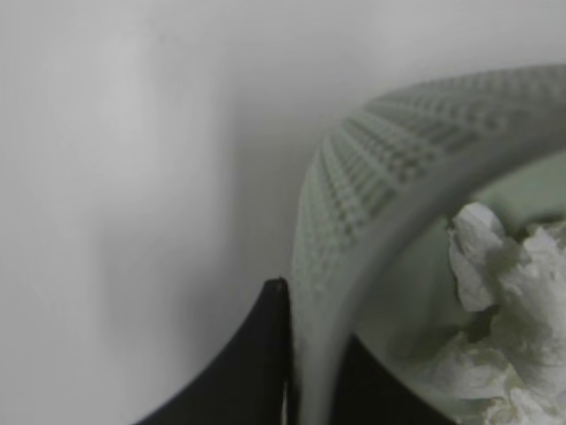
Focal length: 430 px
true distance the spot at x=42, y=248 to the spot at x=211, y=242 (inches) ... 2.6
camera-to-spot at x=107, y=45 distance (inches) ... 6.1
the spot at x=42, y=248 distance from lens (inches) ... 6.7
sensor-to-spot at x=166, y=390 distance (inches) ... 7.6
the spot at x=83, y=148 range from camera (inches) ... 6.4
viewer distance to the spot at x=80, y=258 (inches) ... 6.8
